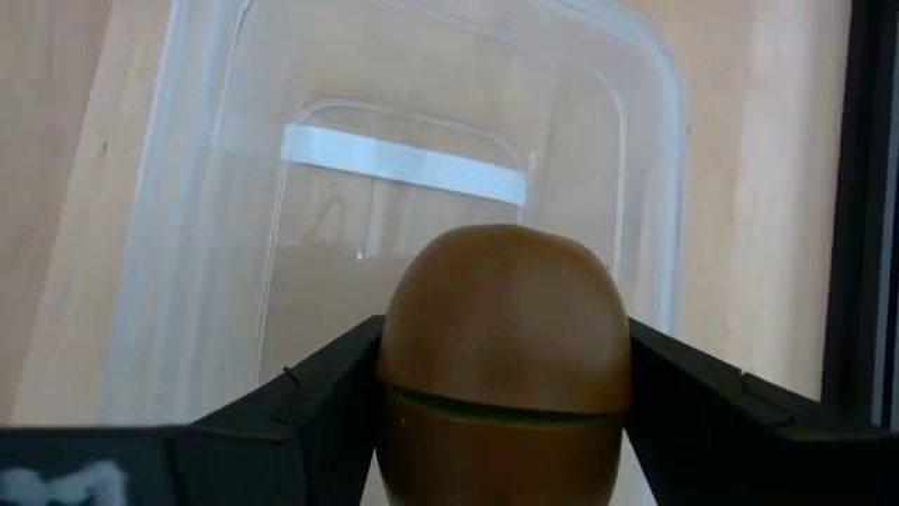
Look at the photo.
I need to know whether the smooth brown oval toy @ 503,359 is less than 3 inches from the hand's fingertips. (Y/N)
Y
